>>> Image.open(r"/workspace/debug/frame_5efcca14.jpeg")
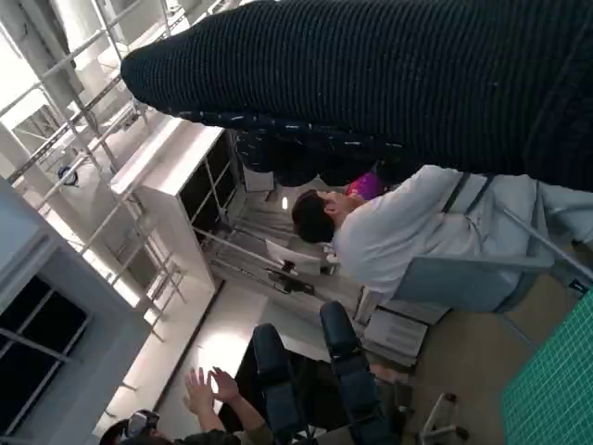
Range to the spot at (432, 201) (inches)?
Around 38.3 inches.
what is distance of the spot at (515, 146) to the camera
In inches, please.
Roughly 2.5 inches.
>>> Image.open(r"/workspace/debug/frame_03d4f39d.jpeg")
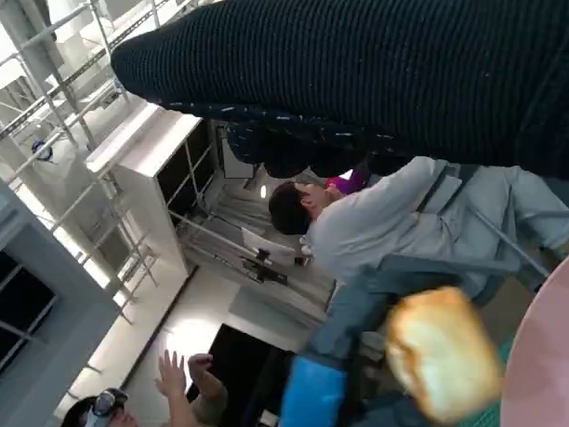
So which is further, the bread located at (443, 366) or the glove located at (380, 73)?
The bread is the more distant one.
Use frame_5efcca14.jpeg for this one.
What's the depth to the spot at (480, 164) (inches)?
Close to 2.7 inches.
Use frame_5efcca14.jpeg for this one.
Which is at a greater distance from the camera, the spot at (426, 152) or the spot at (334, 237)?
Farther: the spot at (334, 237)
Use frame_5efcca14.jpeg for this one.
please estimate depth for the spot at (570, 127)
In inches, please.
Looks like 2.2 inches.
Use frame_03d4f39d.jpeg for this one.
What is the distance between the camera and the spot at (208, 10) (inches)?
Its depth is about 3.5 inches.
